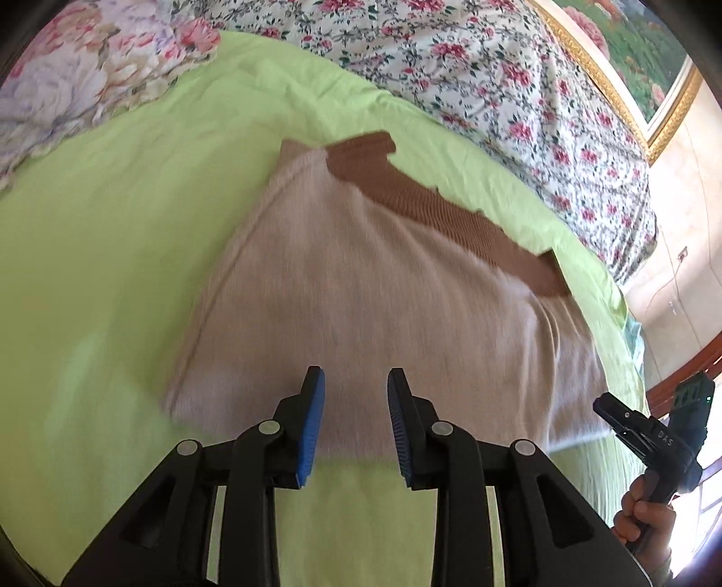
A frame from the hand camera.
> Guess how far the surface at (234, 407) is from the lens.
137 mm
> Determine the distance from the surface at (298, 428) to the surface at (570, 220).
714 mm
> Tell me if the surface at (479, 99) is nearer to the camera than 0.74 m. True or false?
True
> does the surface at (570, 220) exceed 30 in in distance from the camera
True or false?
False
